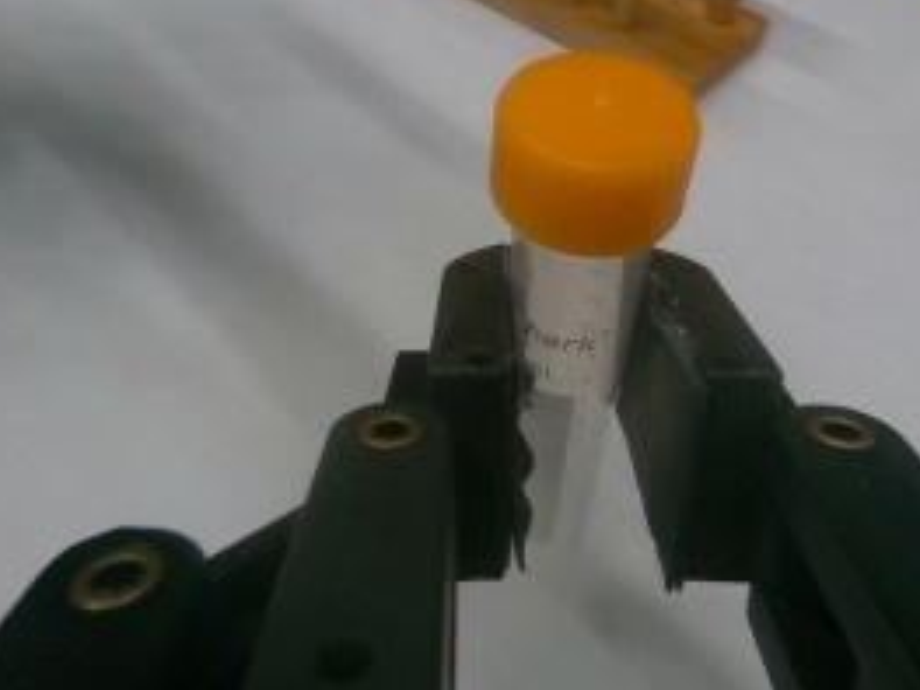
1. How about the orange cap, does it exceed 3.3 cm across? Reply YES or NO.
NO
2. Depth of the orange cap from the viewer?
About 6.0 cm from the camera.
